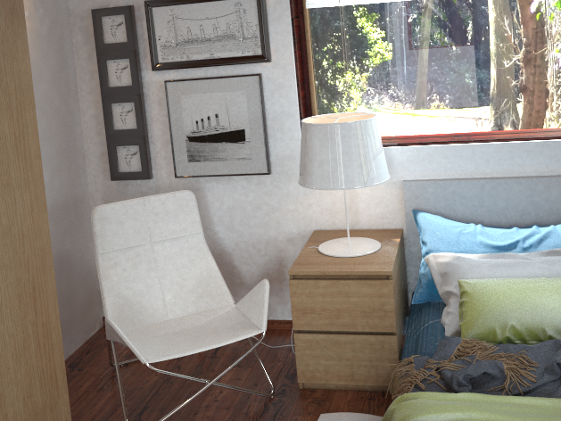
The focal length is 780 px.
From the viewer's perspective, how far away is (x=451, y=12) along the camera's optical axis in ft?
11.9

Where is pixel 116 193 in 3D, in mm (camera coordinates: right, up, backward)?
(-868, 91, -4115)

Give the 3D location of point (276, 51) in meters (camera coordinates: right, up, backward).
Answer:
(-0.02, 0.77, -3.73)

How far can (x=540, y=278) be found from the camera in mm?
3055

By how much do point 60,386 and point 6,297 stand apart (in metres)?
0.46

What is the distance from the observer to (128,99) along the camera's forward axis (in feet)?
12.8

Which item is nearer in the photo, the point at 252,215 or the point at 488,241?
the point at 488,241

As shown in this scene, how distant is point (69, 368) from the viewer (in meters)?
3.82

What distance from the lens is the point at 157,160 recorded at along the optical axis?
13.2 feet

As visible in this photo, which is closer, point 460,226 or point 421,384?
point 421,384

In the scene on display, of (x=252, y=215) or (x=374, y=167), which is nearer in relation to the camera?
(x=374, y=167)

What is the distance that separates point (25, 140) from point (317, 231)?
5.76ft

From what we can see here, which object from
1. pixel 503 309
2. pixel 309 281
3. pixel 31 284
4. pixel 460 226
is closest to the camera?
pixel 31 284

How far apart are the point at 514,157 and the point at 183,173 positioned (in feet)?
5.25

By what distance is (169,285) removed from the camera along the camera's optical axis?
3597 millimetres

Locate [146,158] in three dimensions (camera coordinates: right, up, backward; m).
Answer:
(-0.69, 0.27, -3.98)

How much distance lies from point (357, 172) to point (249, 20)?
97 cm

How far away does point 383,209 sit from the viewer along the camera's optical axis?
12.5 ft

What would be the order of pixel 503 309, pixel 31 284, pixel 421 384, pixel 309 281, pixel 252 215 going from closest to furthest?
pixel 31 284, pixel 421 384, pixel 503 309, pixel 309 281, pixel 252 215

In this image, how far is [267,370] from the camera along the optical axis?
365 cm

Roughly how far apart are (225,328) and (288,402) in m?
0.39

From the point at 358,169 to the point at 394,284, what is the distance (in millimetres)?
484

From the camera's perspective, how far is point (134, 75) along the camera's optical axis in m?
3.87
